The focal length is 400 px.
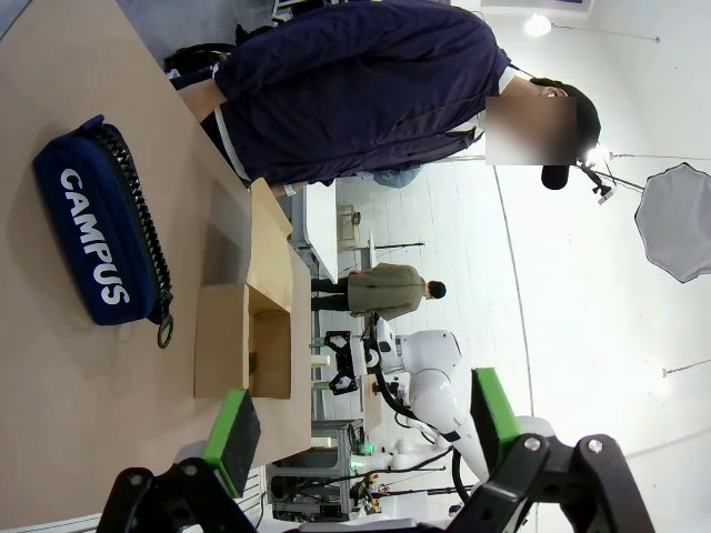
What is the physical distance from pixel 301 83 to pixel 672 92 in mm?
5125

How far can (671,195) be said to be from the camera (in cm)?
118.0

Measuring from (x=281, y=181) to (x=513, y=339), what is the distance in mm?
3761

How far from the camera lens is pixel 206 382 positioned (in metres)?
0.579

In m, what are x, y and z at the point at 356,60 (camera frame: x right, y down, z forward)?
(0.000, -0.418, 0.717)

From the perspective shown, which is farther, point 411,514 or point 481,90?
point 411,514

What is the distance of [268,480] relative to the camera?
241.1 cm

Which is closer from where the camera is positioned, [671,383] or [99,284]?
[99,284]

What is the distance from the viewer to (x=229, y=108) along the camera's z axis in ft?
2.478

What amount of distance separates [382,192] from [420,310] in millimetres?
1492

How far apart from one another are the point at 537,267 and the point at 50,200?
4.529 meters

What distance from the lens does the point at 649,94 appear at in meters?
3.774

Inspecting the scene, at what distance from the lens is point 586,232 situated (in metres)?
4.168

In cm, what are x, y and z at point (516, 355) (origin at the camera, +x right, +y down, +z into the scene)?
(170.8, 89.0, 400.7)

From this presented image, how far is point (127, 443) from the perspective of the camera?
1.303ft

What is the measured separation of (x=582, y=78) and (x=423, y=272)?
3332 mm

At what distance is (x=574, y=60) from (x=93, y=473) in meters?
5.914

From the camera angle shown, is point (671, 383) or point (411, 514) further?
point (671, 383)

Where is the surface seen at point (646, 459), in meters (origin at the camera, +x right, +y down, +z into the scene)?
(3.300, 2.125, 3.361)

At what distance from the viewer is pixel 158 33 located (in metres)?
1.598

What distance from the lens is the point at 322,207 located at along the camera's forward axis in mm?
1626

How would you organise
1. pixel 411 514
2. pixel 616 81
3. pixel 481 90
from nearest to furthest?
1. pixel 481 90
2. pixel 411 514
3. pixel 616 81

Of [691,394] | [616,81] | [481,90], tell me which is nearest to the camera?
[481,90]
